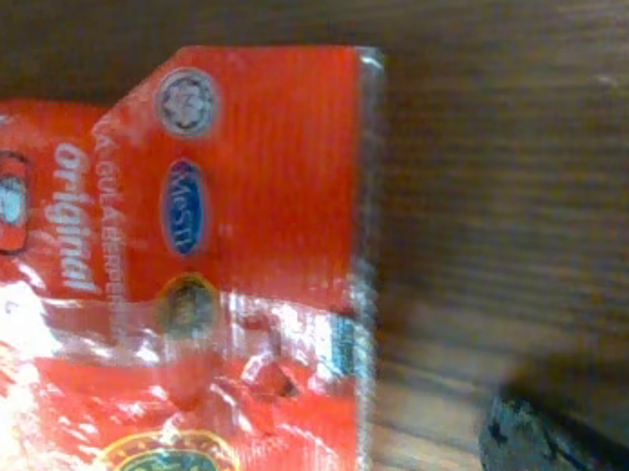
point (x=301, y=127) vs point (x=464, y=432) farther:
point (x=464, y=432)
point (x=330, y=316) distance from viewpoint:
0.096 m
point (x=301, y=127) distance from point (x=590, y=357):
0.054 m
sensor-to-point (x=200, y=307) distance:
0.097 m
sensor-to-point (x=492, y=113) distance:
0.090 m
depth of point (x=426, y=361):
0.108 m
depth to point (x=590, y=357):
0.096 m
